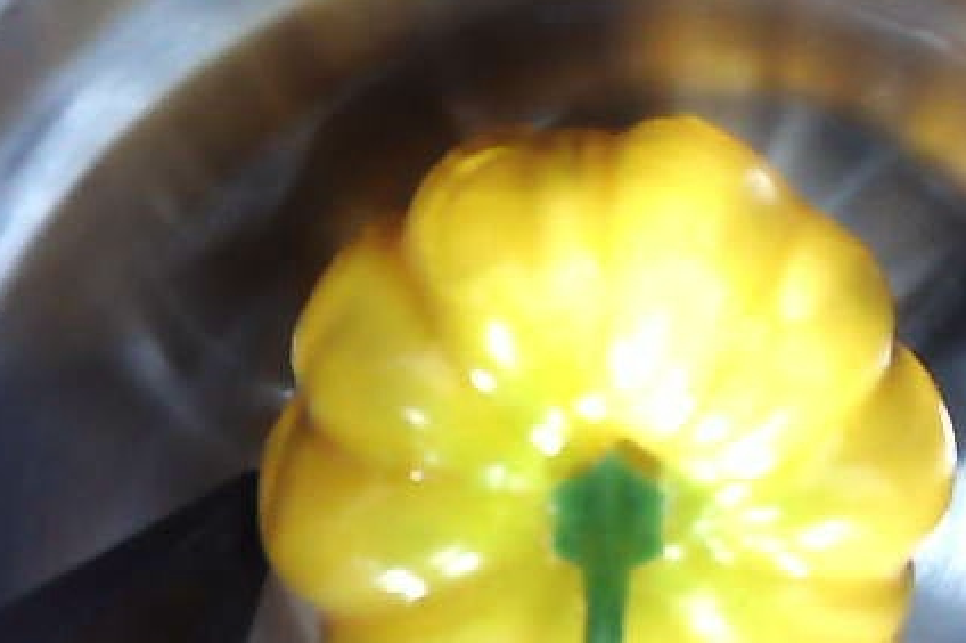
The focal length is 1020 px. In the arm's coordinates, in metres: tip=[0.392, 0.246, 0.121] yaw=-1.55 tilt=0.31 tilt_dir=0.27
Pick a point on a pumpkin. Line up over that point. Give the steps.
Pumpkin: at (607, 443)
Where the gripper would land: (632, 503)
Gap right in the picture ~ -0.001 m
Gap up in the picture ~ 0.014 m
Picture right, in the arm's axes = (cos(yaw), sin(yaw)) = (cos(-1.55), sin(-1.55)) = (0.021, -1.000)
Picture up, in the arm's axes = (-sin(yaw), cos(yaw)) = (1.000, 0.021)
Move = gap right * picture right + gap up * picture up = -0.001 * (0.021, -1.000) + 0.014 * (1.000, 0.021) = (0.014, 0.001) m
Target = tip + move = (0.392, 0.246) + (0.014, 0.001) = (0.406, 0.247) m
Length of the move = sqrt(0.014**2 + 0.001**2) = 0.014 m
Lined up to begin with (within 0.02 m)? 0.014 < 0.02, so yes
